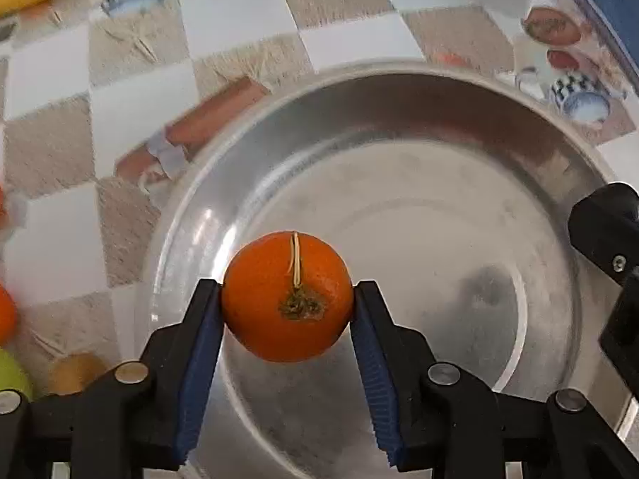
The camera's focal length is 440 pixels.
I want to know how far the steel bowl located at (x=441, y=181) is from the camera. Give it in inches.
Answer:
8.2 inches
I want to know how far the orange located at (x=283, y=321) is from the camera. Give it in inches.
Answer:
3.9 inches
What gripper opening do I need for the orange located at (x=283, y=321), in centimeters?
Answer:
3.3 centimeters
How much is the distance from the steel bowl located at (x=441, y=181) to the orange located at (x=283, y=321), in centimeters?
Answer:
13.9 centimeters
